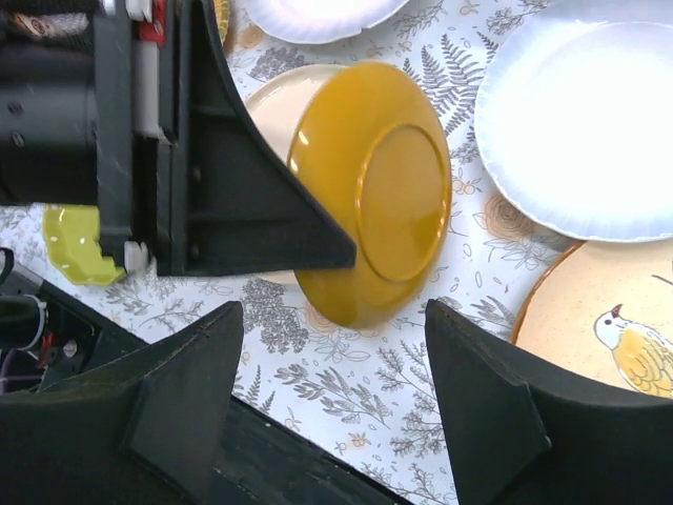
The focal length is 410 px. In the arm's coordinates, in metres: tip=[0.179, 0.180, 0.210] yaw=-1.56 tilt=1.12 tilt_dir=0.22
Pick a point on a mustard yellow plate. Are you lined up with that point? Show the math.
Mustard yellow plate: pixel (368, 149)
Going straight down, the gripper lands at: (430, 327)
Error right in the picture ~ 0.001 m
Error up in the picture ~ 0.080 m
Picture right, in the arm's axes = (cos(yaw), sin(yaw)) = (cos(-1.56), sin(-1.56)) = (0.011, -1.000)
Picture up, in the arm's axes = (-sin(yaw), cos(yaw)) = (1.000, 0.011)
Move = error right * picture right + error up * picture up = 0.001 * (0.011, -1.000) + 0.080 * (1.000, 0.011) = (0.080, 0.000) m
Goal = tip + move = (0.179, 0.180) + (0.080, 0.000) = (0.259, 0.180) m
Distance to move = sqrt(0.080**2 + 0.000**2) = 0.080 m
Lined up (within 0.02 m)? 0.080 >= 0.02, so no
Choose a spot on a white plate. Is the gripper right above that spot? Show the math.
White plate: pixel (298, 21)
Going straight down, the gripper lands at: (430, 327)
Error right in the picture ~ -0.104 m
Error up in the picture ~ 0.281 m
Picture right, in the arm's axes = (cos(yaw), sin(yaw)) = (cos(-1.56), sin(-1.56)) = (0.011, -1.000)
Picture up, in the arm's axes = (-sin(yaw), cos(yaw)) = (1.000, 0.011)
Move = error right * picture right + error up * picture up = -0.104 * (0.011, -1.000) + 0.281 * (1.000, 0.011) = (0.280, 0.107) m
Goal = tip + move = (0.179, 0.180) + (0.280, 0.107) = (0.459, 0.287) m
Distance to move = sqrt(0.280**2 + 0.107**2) = 0.300 m
Lined up (within 0.02 m)? 0.300 >= 0.02, so no
